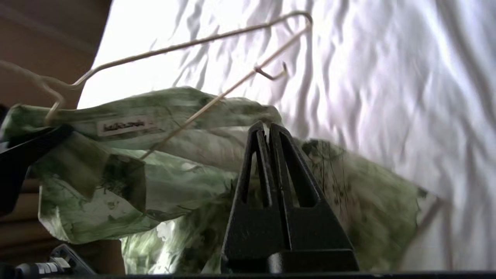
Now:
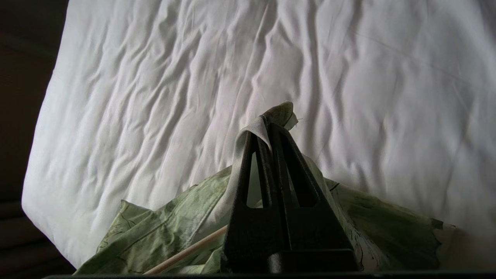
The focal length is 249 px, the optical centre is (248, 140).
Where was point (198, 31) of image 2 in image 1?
[217, 25]
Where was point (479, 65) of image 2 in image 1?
[433, 46]
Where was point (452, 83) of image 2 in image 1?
[413, 60]
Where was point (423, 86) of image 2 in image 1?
[391, 63]
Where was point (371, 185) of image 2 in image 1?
[348, 144]
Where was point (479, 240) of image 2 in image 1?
[426, 181]
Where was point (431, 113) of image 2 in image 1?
[396, 84]
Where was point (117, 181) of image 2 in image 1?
hidden
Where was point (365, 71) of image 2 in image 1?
[347, 53]
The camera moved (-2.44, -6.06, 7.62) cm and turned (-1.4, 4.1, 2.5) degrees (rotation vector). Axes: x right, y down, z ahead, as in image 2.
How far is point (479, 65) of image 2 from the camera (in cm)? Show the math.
In image 1: (433, 46)
Lens distortion: small
With the camera's turn undone = (433, 46) rotated by (1.4, -4.1, -2.5) degrees = (404, 36)
Parallax in x = 404 - 479 = -75 px
Pixels from centre = 404 - 248 = 156 px
Depth = (focal length * move right - pixels from centre * move ahead) / parallax = (249 * (-2.44) - 156 * 7.62) / (-75) = (-607.56 - 1188.72) / (-75) = -1796.28 / (-75) = 24.0 cm
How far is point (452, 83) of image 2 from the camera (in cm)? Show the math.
In image 1: (413, 60)
Lens distortion: small
With the camera's turn undone = (413, 60) rotated by (1.4, -4.1, -2.5) degrees = (386, 50)
Parallax in x = 386 - 452 = -66 px
Pixels from centre = 386 - 248 = 138 px
Depth = (focal length * move right - pixels from centre * move ahead) / parallax = (249 * (-2.44) - 138 * 7.62) / (-66) = (-607.56 - 1051.56) / (-66) = -1659.12 / (-66) = 25.1 cm
